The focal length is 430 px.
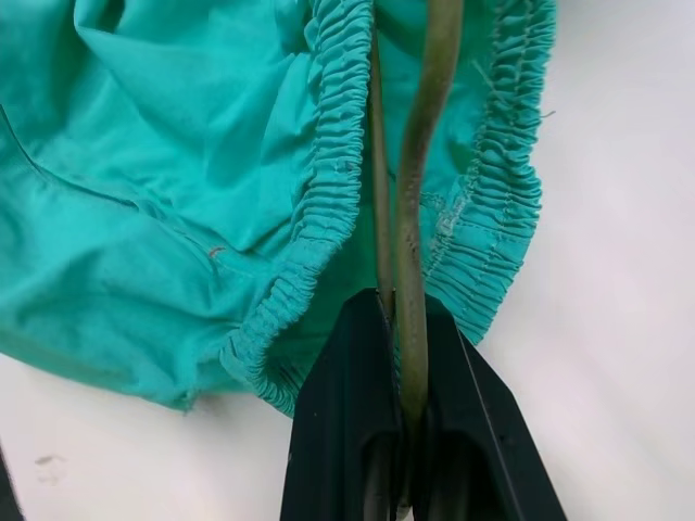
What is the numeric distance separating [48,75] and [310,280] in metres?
0.117

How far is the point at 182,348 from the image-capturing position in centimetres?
11.0

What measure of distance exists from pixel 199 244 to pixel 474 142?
0.074m

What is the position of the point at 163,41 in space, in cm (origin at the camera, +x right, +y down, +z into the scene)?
(-5.4, -6.6, 12.8)

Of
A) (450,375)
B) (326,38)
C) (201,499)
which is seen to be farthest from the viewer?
(201,499)

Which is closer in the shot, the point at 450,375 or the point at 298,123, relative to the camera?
the point at 450,375

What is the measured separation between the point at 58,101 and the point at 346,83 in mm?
105

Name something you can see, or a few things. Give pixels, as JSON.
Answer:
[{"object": "thin wire", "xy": [417, 164]}]

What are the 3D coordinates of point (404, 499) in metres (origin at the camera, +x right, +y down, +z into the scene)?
(0.009, 0.036, 0.064)

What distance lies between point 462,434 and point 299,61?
0.092 metres

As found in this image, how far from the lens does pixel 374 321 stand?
0.071 m

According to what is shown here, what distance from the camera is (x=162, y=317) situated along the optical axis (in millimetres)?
112

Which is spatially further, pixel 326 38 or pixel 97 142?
pixel 97 142

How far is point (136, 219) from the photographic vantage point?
119mm

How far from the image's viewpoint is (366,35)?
0.083 meters

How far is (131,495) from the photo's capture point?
12.4 cm

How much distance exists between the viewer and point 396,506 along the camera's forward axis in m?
0.063

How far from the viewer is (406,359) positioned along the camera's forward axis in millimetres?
64
